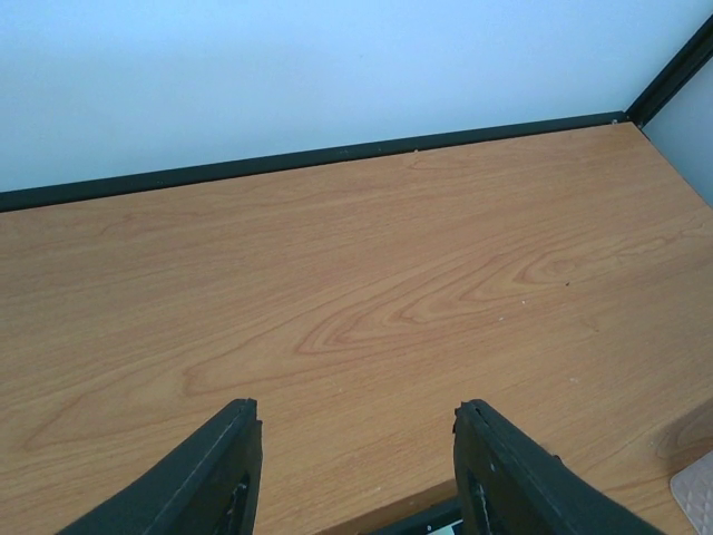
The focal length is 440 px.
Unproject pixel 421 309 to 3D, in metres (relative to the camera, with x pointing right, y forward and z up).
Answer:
(0.065, 0.412, -0.038)

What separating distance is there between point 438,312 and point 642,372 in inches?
8.36

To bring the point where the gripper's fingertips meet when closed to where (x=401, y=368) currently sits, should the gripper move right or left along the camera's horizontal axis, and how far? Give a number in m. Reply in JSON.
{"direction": "right", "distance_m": 0.041}

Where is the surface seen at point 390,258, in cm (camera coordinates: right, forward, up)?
(3.7, 43.6, 1.1)

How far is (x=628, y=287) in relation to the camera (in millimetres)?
479

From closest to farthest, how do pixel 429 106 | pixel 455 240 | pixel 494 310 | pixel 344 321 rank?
pixel 344 321
pixel 494 310
pixel 455 240
pixel 429 106

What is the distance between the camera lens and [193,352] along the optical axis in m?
0.350

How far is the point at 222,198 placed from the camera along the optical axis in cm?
43.4

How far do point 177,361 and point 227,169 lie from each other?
0.728ft

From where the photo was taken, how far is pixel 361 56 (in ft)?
1.407

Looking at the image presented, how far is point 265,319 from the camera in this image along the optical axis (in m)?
0.377

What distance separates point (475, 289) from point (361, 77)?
0.248 m

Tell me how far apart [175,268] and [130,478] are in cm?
17.0

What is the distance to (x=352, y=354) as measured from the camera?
0.375 metres

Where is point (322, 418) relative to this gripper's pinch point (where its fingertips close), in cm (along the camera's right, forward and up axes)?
(-2.5, 24.8, -8.3)

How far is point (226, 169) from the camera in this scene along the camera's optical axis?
472 mm

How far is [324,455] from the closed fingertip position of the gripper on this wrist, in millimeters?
258

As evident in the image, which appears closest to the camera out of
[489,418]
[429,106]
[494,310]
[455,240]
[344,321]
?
[489,418]

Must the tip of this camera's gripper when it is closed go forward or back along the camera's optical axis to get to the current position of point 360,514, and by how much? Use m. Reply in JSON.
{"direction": "forward", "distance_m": 0.217}

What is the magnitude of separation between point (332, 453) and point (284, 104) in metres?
0.334

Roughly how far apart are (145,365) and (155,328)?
0.103ft

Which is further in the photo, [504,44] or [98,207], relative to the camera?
[504,44]

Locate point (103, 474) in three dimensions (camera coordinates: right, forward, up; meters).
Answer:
(-0.171, 0.295, -0.140)

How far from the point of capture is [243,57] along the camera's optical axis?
38.4 centimetres

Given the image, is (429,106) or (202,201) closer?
(202,201)

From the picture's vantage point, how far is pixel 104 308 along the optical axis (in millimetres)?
354
